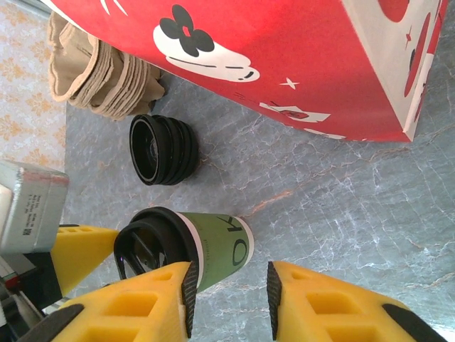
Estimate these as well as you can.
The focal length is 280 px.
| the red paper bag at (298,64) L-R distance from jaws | 22 millimetres to the right |
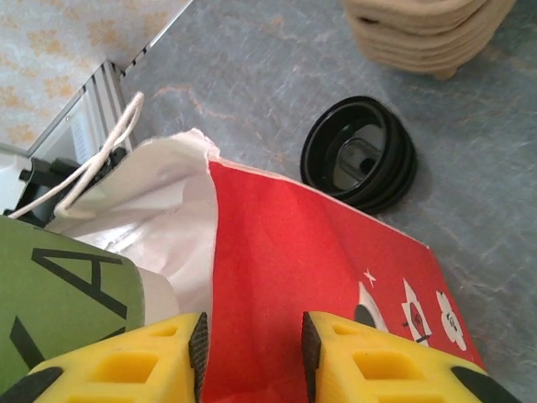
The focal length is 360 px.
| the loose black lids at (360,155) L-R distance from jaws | 85 millimetres to the right |
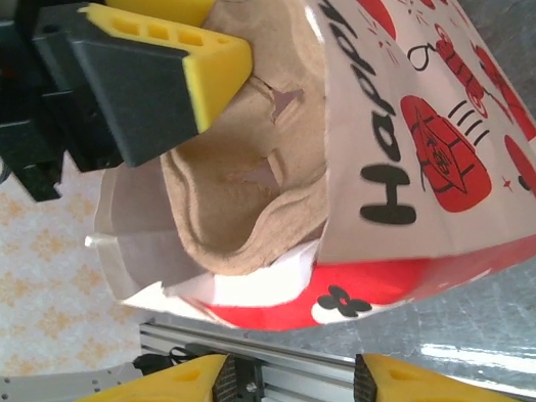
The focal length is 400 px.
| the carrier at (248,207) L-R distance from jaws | 21 millimetres to the left |
